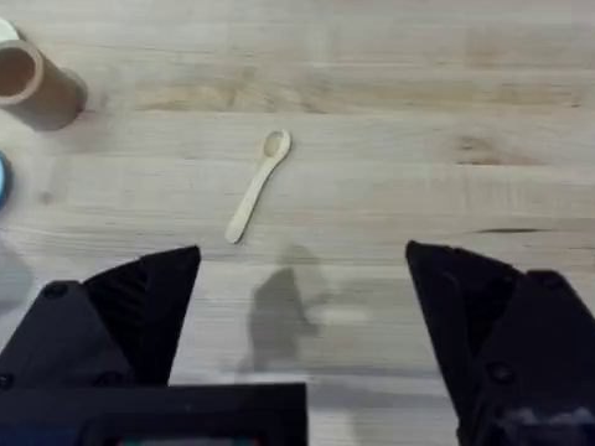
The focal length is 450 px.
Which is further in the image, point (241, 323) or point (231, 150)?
point (231, 150)

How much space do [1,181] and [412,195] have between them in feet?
1.18

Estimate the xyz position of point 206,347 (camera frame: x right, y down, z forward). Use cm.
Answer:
(-7.5, 10.2, 37.4)

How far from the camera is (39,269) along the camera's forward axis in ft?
1.29

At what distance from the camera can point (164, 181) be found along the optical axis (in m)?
0.40

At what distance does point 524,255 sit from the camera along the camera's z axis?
14.84 inches

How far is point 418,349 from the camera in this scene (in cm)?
36.7

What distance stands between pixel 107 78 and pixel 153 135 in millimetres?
75

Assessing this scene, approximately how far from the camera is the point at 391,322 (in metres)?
0.37

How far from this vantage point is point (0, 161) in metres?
0.40

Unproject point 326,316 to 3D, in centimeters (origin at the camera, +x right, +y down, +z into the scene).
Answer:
(2.4, 7.7, 37.5)

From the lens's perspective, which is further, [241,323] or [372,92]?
[372,92]

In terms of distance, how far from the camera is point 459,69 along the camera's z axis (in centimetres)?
41.0

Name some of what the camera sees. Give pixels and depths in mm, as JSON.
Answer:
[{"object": "tan container", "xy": [21, 81], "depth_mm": 388}, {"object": "wooden spoon", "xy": [258, 186], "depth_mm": 393}]

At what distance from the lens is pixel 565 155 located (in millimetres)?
391

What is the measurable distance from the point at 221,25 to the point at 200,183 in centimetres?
15.7

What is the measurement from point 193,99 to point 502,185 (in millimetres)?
285
